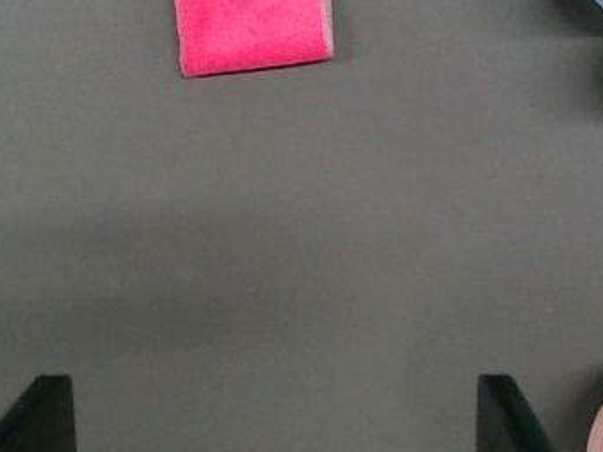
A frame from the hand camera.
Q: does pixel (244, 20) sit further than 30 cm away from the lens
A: yes
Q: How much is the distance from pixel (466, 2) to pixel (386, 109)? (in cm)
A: 10.7 cm
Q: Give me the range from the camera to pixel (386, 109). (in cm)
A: 56.3 cm
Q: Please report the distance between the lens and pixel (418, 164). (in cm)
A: 57.6 cm
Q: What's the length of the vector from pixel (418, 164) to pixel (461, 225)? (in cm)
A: 6.5 cm
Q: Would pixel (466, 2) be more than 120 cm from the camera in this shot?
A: no
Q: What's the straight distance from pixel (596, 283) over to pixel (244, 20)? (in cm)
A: 37.4 cm
